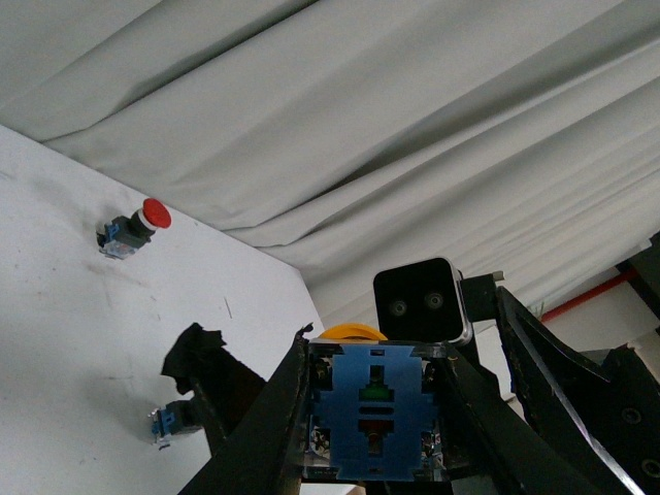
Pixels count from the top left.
How far from the camera would you say the blue block located at (376, 414) is in millimeters? Use a full sentence.
=> From the viewpoint of this photo, the blue block located at (376, 414) is 87 mm away.
How far from the camera would you say the spot at pixel (21, 365) is in millimeters? Use a full sentence.
=> Relative to the camera, the spot at pixel (21, 365) sits at a depth of 313 mm.
Tell me the distance between the camera and the spot at pixel (622, 50). In millimeters, please. Use a full sentence.
=> From the lens, the spot at pixel (622, 50) is about 645 mm away.
